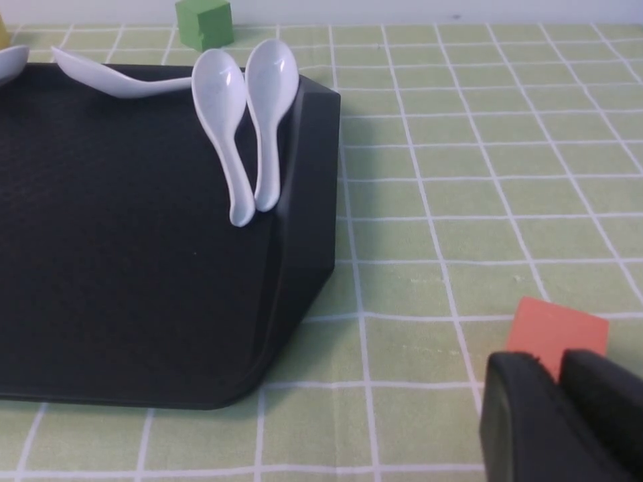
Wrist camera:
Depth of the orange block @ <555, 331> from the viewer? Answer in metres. about 0.270 meters
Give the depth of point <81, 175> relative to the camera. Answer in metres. about 0.381 meters
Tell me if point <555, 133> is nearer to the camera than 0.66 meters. yep
